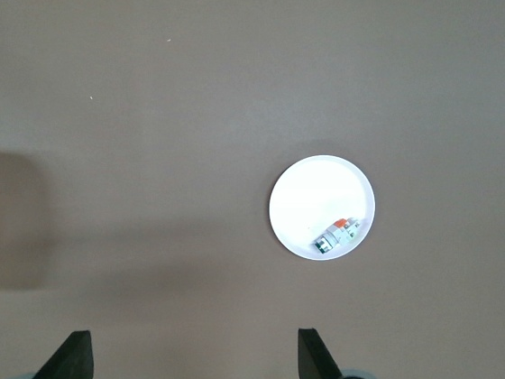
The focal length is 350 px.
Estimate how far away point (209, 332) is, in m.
0.656
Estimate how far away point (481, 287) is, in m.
0.638
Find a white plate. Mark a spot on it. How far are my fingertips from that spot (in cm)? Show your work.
Where the fingertips would meet: pixel (195, 336), depth ≈ 16.4 cm
White plate: pixel (323, 189), depth ≈ 61.4 cm
Ahead = object depth - fingertip depth = 61.4 - 16.4 = 45.0 cm
Right of the fingertips ≈ 19.5 cm
Down from the fingertips ≈ -9.5 cm
Total distance = √(ahead² + right² + down²) = √(45.0² + 19.5² + (-9.5)²) = 50.0 cm
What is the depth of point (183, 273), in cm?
64.1
